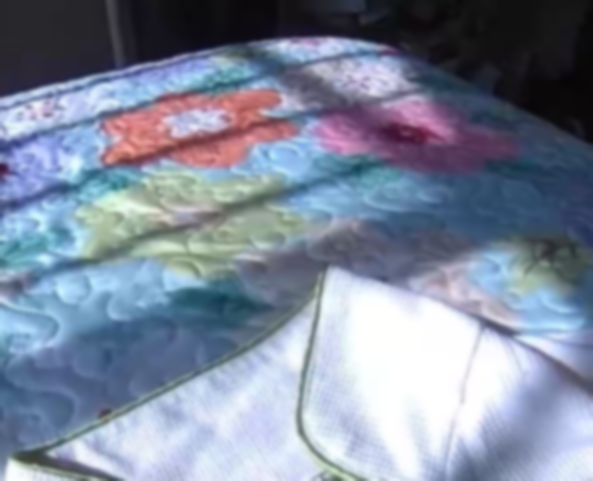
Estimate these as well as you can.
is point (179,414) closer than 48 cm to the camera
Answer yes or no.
yes

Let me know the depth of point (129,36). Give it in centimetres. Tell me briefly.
Point (129,36) sits 101.1 cm from the camera.

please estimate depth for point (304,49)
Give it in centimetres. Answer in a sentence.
Relative to the camera, point (304,49) sits at a depth of 73.1 cm.

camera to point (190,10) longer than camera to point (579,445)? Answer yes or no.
yes

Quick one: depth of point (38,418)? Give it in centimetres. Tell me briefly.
Point (38,418) has a depth from the camera of 27.0 cm.

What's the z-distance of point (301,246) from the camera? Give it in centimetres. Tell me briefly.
The camera's distance to point (301,246) comes out to 37.7 cm.

